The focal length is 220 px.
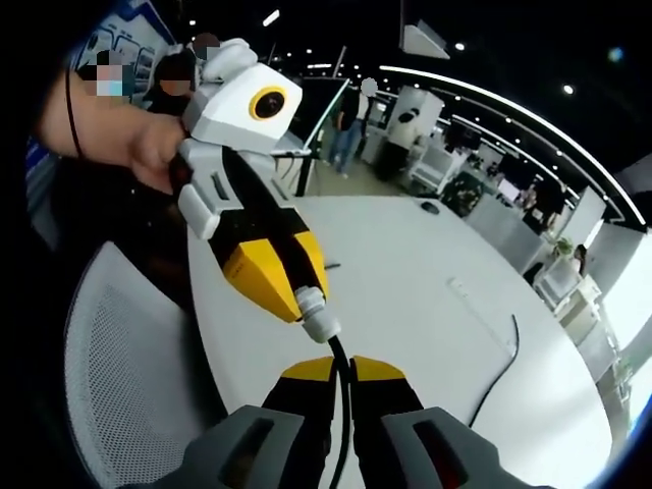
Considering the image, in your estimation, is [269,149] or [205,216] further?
[269,149]

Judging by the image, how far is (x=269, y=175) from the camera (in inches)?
6.19

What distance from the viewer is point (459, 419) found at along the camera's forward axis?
243 millimetres

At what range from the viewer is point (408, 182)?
10.549ft

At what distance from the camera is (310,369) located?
3.43 inches

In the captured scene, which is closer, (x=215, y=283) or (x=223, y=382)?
(x=223, y=382)

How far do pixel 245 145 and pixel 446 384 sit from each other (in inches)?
17.51

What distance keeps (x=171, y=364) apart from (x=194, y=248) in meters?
0.243

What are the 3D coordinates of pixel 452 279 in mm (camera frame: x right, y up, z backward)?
(335, -76, -554)

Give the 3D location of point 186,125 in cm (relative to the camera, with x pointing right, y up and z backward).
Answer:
(-10.3, 8.8, -10.2)

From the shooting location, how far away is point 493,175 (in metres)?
2.952

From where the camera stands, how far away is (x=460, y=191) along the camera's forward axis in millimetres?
2408

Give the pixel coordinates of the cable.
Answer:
(342,379)

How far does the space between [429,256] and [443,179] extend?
2324mm

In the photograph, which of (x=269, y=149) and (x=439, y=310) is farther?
(x=439, y=310)

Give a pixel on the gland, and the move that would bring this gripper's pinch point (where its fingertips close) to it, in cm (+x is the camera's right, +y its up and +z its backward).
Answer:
(316, 314), offset (-1.5, 2.9, 1.3)

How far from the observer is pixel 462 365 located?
1.107ft

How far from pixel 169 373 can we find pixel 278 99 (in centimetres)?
33.9

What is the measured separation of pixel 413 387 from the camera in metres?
0.286
